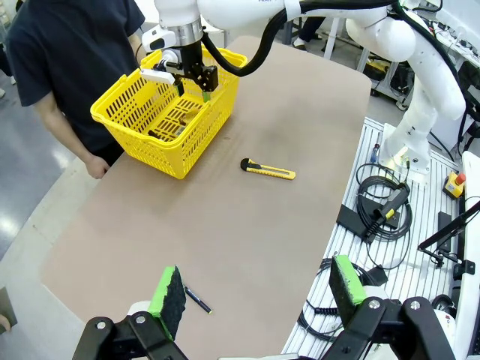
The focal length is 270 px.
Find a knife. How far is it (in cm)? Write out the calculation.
Position in the image: (268, 170)
Edge pixels: (240, 163), (294, 177)
Apparent size = sqrt((294 - 240)^2 + (177 - 163)^2) = 56 px
True size ≈ 14.5 cm
Depth = focal length * true size / apparent size = 270 * 14.5 / 56 = 69.9 cm
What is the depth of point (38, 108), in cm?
63.6
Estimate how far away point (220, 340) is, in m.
0.489
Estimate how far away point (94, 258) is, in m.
0.565
